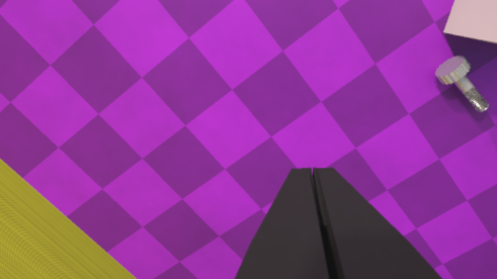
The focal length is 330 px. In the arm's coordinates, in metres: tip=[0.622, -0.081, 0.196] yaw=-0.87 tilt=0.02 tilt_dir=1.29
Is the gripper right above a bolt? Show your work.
Bolt: at (457, 75)
Spot straight below the gripper: (301, 107)
Offset right in the image ≈ 0.094 m
Offset up in the image ≈ 0.024 m
Image right, in the arm's axes = (cos(yaw), sin(yaw)) = (cos(-0.87), sin(-0.87)) = (0.645, -0.764)
Image up, in the arm's axes = (-sin(yaw), cos(yaw)) = (0.764, 0.645)
Move = offset right × image right + offset up × image up = 0.094 × (0.645, -0.764) + 0.024 × (0.764, 0.645) = (0.079, -0.056) m
New position = tip + move = (0.622, -0.081) + (0.079, -0.056) = (0.701, -0.137) m
Distance to move = √(0.079² + (-0.056)²) = 0.097 m
Lined up (within 0.02 m)? 0.097 ≥ 0.02, so no
